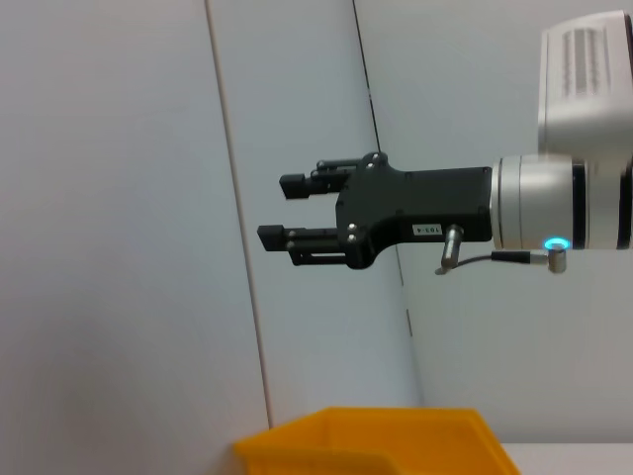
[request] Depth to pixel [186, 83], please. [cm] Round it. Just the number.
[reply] 62
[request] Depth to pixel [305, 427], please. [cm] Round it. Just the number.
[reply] 63
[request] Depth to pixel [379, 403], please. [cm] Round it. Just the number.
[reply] 83
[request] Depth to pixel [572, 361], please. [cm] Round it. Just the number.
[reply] 84
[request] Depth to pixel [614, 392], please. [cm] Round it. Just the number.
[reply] 81
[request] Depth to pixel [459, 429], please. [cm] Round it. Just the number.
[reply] 55
